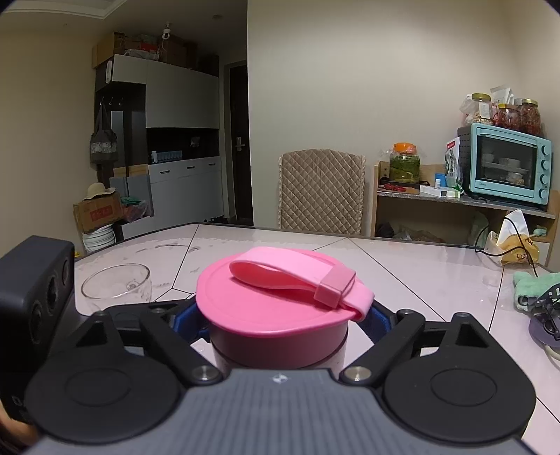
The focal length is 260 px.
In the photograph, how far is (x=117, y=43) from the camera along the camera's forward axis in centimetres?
138.3

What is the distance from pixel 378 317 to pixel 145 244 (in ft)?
2.039

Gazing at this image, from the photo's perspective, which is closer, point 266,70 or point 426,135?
point 426,135

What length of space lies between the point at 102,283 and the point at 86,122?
229.5 cm

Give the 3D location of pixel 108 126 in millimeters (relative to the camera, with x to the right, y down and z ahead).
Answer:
(-1587, -1006, 1841)

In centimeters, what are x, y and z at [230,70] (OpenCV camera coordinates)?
(-63.6, -206.9, 274.3)

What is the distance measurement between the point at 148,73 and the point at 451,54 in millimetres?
2347

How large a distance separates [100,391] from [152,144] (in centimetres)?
267.3

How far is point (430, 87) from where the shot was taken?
95.9 centimetres

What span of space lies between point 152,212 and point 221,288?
2388 mm

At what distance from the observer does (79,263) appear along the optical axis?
1.585 ft

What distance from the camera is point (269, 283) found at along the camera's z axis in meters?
0.120

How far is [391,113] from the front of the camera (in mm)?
1081

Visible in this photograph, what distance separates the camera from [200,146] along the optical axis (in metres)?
2.971

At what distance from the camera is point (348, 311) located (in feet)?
0.339

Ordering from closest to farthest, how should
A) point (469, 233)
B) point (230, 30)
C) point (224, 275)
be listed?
1. point (224, 275)
2. point (469, 233)
3. point (230, 30)

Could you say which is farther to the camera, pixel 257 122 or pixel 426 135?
pixel 257 122

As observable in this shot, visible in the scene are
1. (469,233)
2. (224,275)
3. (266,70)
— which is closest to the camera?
(224,275)

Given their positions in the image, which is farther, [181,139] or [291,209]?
[181,139]

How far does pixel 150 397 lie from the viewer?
43 millimetres

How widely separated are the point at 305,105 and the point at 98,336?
1.388 metres

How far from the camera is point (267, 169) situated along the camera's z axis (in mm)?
1447

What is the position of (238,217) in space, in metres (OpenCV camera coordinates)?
(-0.545, -0.230, 3.266)
